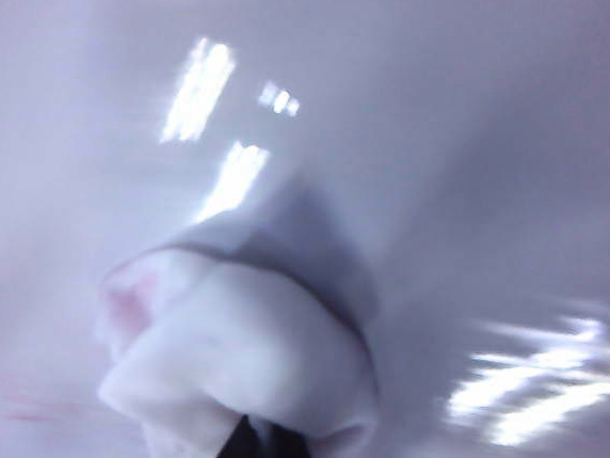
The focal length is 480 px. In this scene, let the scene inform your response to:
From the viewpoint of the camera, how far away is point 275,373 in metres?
0.10

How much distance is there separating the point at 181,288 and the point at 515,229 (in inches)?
2.69

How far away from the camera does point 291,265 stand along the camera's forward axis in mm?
106

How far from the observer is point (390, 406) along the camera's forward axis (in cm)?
11.2

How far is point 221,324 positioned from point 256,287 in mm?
11

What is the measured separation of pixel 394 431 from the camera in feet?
0.38

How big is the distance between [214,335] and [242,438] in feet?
0.08

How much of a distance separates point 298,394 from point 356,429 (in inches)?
0.75

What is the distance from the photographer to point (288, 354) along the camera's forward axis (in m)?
0.10

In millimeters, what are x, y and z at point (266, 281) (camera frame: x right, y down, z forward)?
(-8, 11, 106)

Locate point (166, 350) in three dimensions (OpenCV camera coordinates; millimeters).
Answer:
(-30, 26, 106)

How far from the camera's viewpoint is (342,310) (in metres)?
0.11

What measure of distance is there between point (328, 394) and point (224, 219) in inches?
1.75

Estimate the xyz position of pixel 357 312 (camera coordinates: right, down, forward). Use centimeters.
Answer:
(1.1, 1.8, 10.4)

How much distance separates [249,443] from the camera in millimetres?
84

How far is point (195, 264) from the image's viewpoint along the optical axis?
10.6 centimetres

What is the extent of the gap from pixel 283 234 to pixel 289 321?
1.9 centimetres

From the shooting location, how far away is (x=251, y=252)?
10.7 centimetres
